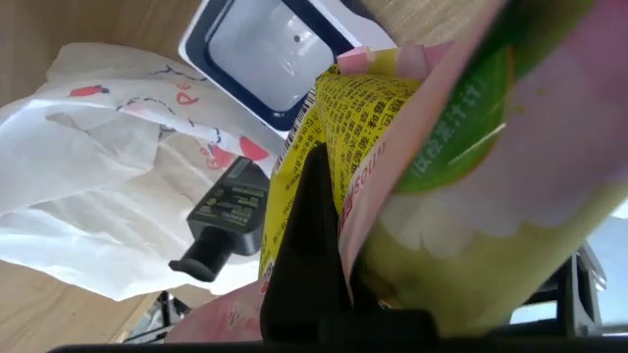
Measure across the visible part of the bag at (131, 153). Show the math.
Real size ≈ 22.5 cm
Endpoints: (84, 288), (166, 58)
Size in the image = sqrt((166 - 84)^2 + (288 - 58)^2) = 244 px
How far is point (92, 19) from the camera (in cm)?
30.0
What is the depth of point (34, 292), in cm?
54.0
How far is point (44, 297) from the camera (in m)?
0.548
